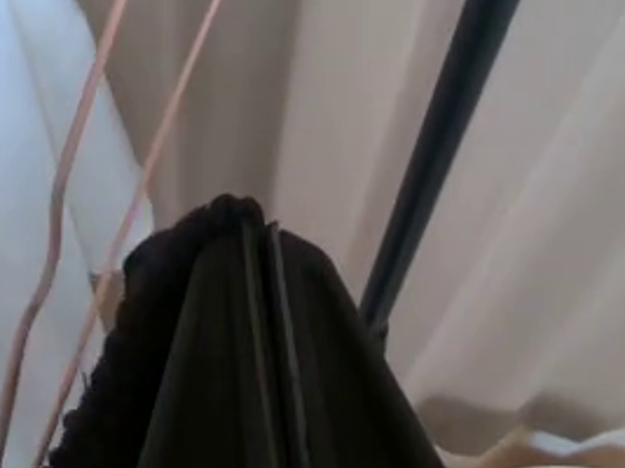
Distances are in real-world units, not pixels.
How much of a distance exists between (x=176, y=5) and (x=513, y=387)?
0.78 metres

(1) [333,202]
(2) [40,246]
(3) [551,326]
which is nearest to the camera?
(2) [40,246]

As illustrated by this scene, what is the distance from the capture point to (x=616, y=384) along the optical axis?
116.6 centimetres

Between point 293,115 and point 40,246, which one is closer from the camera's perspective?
point 40,246

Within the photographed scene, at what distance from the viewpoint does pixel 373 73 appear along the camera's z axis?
707mm

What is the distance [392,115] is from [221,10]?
21.2cm

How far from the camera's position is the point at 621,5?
63.7cm

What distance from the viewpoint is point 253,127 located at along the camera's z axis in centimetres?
70.7

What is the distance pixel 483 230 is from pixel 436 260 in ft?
0.23

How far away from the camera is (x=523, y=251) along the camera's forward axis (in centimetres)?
88.4

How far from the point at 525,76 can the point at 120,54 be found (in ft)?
1.15

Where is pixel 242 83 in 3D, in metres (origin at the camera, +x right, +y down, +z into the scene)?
(-0.061, -0.130, 0.674)

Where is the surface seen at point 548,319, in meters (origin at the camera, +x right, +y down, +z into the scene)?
(0.294, 0.110, 1.006)

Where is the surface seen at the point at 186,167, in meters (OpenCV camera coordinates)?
(-0.131, -0.069, 0.793)

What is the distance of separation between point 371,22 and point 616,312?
55.2 centimetres

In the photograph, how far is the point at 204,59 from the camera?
2.230 feet

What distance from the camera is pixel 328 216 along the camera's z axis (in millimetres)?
848

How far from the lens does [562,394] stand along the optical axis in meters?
1.18

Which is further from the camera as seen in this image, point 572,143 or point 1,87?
point 572,143

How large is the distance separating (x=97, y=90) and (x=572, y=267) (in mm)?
607

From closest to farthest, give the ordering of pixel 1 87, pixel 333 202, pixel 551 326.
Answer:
pixel 1 87
pixel 333 202
pixel 551 326

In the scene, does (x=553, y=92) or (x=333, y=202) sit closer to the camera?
(x=553, y=92)

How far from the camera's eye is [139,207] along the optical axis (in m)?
0.61
